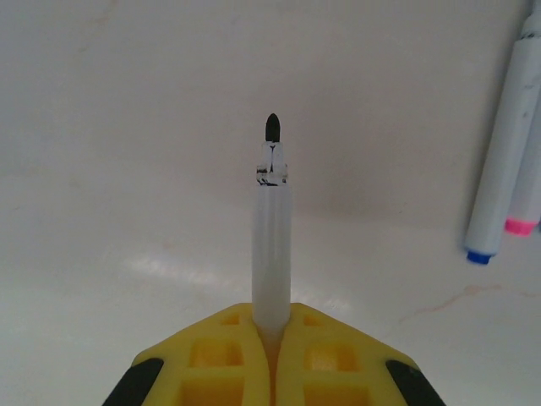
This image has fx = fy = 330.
Looking through the camera, point (459, 30) is about 10.1 centimeters away.
Point (122, 158) is at a depth of 12.7 centimeters.
The camera's distance to point (26, 324) comes out to 15.7 centimeters.
From the viewpoint of this photo, point (196, 70) is 11.5 centimeters away.
Point (433, 89) lies at roughly 10.7 centimeters from the camera.
The range from the camera to point (130, 55) is 11.6 centimeters.
The distance between the lens and point (403, 37) is 10.4 centimeters.
